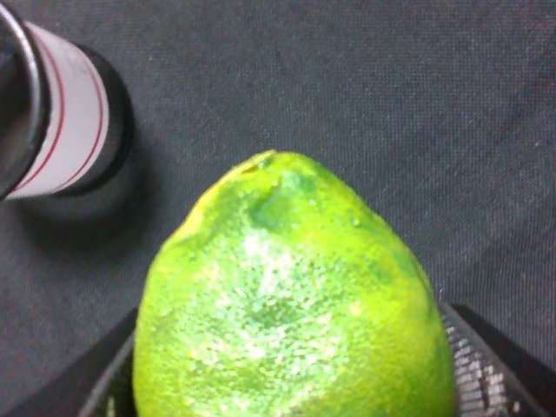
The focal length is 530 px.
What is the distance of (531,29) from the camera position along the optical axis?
0.857 ft

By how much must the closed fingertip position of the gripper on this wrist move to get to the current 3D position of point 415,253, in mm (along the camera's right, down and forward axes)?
(69, -7, 157)

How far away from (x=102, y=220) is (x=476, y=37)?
217 millimetres

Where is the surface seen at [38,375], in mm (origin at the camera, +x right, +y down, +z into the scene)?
(-138, 95, 306)

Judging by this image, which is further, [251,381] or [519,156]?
[519,156]

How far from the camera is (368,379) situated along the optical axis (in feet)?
0.281

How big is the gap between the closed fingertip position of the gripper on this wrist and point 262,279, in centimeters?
3.6

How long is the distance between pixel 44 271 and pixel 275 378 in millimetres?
253

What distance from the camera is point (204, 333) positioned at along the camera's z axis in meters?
0.088

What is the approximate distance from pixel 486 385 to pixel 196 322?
0.061 m

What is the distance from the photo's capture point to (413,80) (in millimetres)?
270

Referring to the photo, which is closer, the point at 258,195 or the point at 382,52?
the point at 258,195

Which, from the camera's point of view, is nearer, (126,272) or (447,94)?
(447,94)

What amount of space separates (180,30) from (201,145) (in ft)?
0.199

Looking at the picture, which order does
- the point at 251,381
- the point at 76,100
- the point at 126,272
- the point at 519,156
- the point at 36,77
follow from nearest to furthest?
the point at 251,381 < the point at 36,77 < the point at 76,100 < the point at 519,156 < the point at 126,272

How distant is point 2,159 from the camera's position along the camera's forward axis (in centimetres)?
25.2

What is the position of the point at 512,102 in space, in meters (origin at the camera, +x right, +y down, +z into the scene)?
(0.115, -0.053, 0.265)

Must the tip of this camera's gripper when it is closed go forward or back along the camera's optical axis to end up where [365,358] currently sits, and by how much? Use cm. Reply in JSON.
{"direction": "back", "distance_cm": 3.4}

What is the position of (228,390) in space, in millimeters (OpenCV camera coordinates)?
(-8, 29, 84)

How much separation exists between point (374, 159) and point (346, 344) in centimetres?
19.9

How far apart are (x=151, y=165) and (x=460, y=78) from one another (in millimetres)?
167

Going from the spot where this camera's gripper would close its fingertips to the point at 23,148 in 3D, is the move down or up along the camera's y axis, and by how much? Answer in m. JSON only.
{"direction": "up", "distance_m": 0.053}

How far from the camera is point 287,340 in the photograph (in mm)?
86

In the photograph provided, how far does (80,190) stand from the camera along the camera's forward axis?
0.963ft

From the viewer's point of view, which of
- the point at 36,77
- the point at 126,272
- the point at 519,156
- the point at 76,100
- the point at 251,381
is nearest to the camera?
the point at 251,381

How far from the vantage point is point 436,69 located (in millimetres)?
268

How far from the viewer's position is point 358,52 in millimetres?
272
